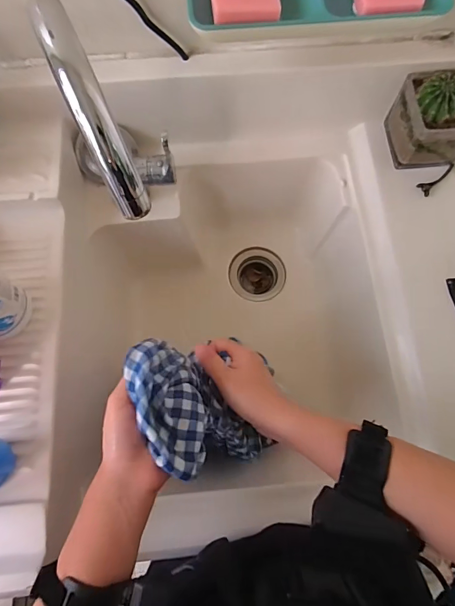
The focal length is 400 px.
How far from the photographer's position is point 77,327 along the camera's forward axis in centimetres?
66.1

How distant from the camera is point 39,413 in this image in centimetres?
44.8

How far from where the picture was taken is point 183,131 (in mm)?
573

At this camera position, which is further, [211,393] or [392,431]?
[392,431]

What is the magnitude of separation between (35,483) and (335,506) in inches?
11.99

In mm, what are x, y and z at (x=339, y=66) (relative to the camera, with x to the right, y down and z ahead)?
(158, -335, 538)

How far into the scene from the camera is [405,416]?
20.41 inches

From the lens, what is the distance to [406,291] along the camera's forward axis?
540 mm

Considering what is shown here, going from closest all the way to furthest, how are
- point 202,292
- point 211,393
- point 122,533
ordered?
point 122,533, point 211,393, point 202,292

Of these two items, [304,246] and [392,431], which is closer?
[392,431]

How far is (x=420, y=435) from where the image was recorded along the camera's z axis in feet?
1.666

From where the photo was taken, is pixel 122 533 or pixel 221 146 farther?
pixel 221 146

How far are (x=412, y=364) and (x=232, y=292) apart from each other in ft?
1.196

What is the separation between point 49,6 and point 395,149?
1.619ft

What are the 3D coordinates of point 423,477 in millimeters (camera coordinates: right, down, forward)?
(165, 146, 346)

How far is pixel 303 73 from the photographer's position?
54.6 centimetres

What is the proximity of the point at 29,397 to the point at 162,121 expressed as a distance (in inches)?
15.90

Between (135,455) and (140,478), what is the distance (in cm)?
1.8

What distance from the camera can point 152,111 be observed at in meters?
0.539

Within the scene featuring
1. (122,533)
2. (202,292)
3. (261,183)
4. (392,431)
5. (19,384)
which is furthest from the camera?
(202,292)

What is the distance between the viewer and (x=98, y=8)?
432 mm

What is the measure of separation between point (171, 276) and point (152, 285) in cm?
4.0

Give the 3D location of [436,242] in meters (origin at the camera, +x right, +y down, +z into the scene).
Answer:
(0.291, -0.086, 0.548)
